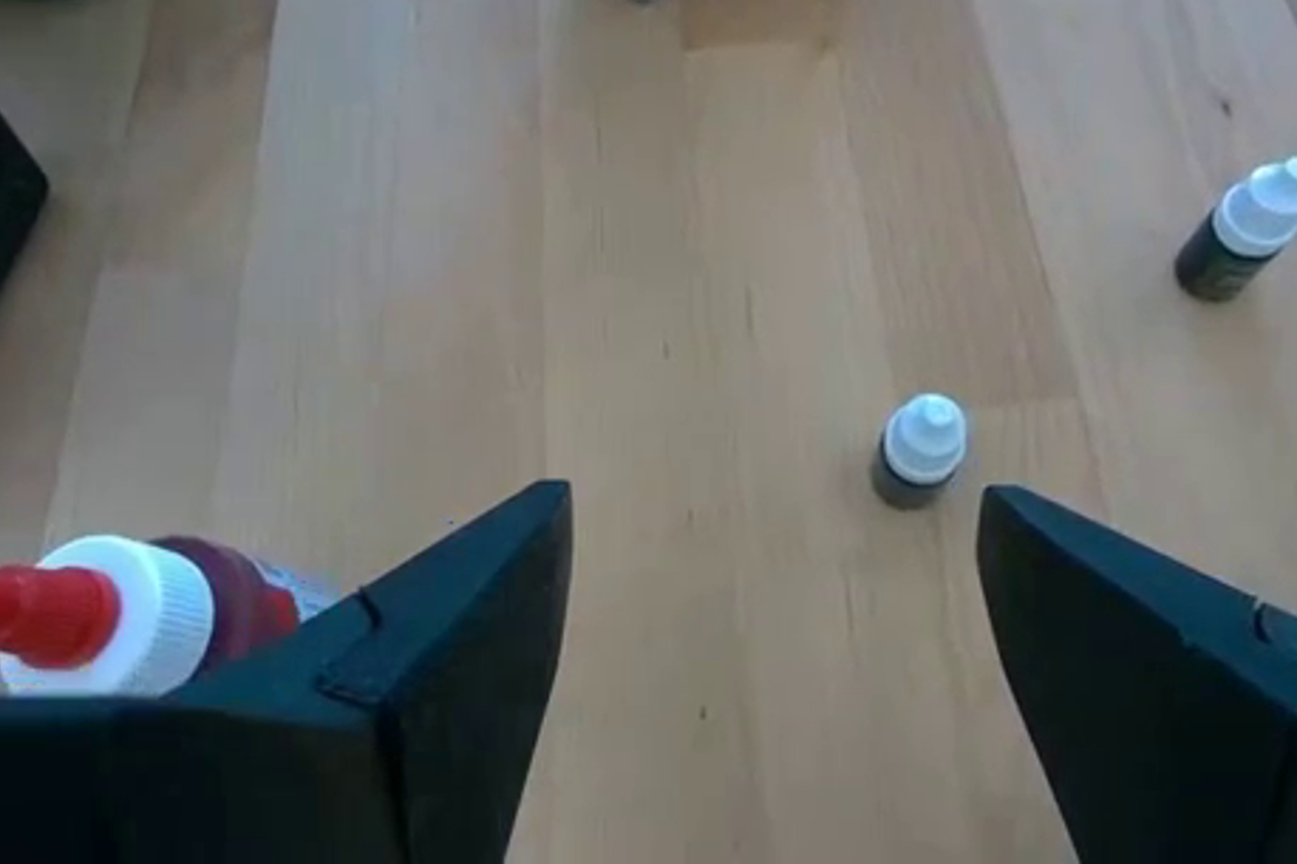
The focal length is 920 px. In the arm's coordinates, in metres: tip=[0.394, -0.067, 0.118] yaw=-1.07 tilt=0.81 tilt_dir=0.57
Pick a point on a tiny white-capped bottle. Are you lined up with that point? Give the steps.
Tiny white-capped bottle: at (1250, 228)
Where the gripper would land, going straight down: (771, 670)
Offset right in the picture ≈ 0.120 m
Offset up in the picture ≈ 0.094 m
Picture right, in the arm's axes = (cos(yaw), sin(yaw)) = (cos(-1.07), sin(-1.07)) = (0.480, -0.877)
Picture up, in the arm's axes = (-sin(yaw), cos(yaw)) = (0.877, 0.480)
Move = offset right × picture right + offset up × picture up = 0.120 × (0.480, -0.877) + 0.094 × (0.877, 0.480) = (0.140, -0.060) m
Target = tip + move = (0.394, -0.067) + (0.140, -0.060) = (0.534, -0.127) m
Distance to move = √(0.140² + (-0.060)²) = 0.152 m
Lined up (within 0.02 m)? 0.152 ≥ 0.02, so no
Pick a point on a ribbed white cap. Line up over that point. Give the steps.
Ribbed white cap: at (927, 429)
Where the gripper would land, going straight down: (771, 670)
Offset right in the picture ≈ 0.035 m
Offset up in the picture ≈ 0.043 m
Picture right, in the arm's axes = (cos(yaw), sin(yaw)) = (cos(-1.07), sin(-1.07)) = (0.480, -0.877)
Picture up, in the arm's axes = (-sin(yaw), cos(yaw)) = (0.877, 0.480)
Move = offset right × picture right + offset up × picture up = 0.035 × (0.480, -0.877) + 0.043 × (0.877, 0.480) = (0.055, -0.010) m
Target = tip + move = (0.394, -0.067) + (0.055, -0.010) = (0.449, -0.077) m
Distance to move = √(0.055² + (-0.010)²) = 0.056 m
Lined up before the move (within 0.02 m)? 0.056 ≥ 0.02, so no
